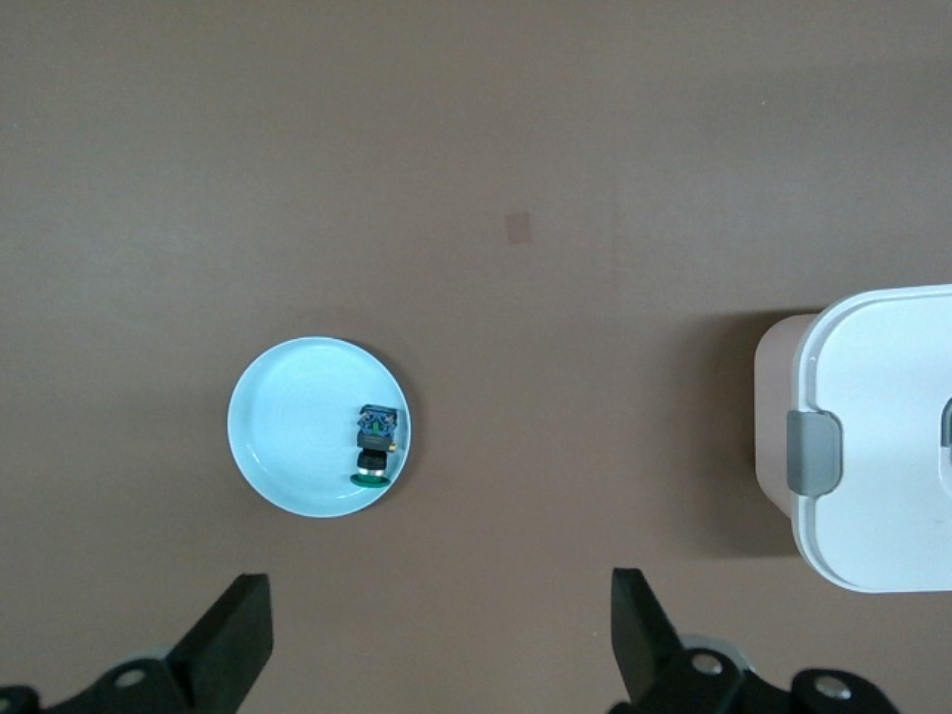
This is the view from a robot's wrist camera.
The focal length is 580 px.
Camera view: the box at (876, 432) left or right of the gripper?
Right, judging by the image.
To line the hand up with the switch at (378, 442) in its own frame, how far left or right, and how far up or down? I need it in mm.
You'd move 90mm left and 50mm down.
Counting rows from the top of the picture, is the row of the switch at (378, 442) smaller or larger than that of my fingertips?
The row number is smaller for the switch at (378, 442).
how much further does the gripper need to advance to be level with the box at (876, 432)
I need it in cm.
Approximately 26.3cm.
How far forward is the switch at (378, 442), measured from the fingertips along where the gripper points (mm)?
Estimated 397mm.
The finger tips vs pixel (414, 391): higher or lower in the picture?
In the picture, the finger tips appear lower than pixel (414, 391).
